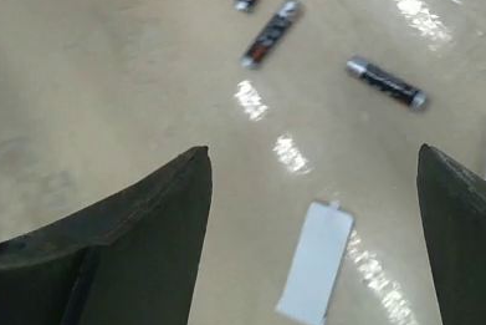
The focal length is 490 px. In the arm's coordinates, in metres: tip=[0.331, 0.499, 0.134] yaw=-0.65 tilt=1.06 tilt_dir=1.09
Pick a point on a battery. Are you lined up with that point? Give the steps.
Battery: pixel (361, 69)
Spot straight below the gripper: (372, 164)
Gap right in the picture ≈ -0.003 m
Gap up in the picture ≈ 0.047 m
Picture right, in the arm's axes = (cos(yaw), sin(yaw)) = (cos(-0.65), sin(-0.65)) = (0.796, -0.605)
Picture up, in the arm's axes = (-sin(yaw), cos(yaw)) = (0.605, 0.796)
Move = gap right × picture right + gap up × picture up = -0.003 × (0.796, -0.605) + 0.047 × (0.605, 0.796) = (0.026, 0.039) m
New position = tip + move = (0.331, 0.499) + (0.026, 0.039) = (0.357, 0.538) m
Length of the move = √(0.026² + 0.039²) = 0.047 m
Lined up (within 0.02 m)? 0.047 ≥ 0.02, so no
